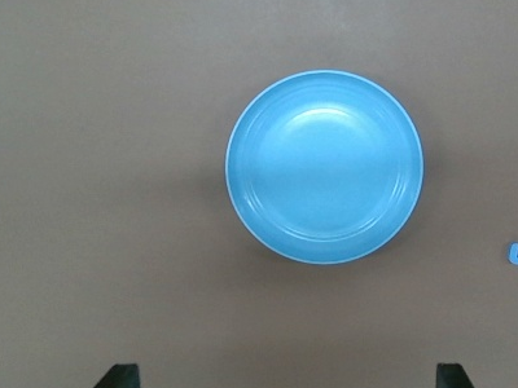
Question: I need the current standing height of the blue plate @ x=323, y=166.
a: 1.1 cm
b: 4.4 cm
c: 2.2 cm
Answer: c

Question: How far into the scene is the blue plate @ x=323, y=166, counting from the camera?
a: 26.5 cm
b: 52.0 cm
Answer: b

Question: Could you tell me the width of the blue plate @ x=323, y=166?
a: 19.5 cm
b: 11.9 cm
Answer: a

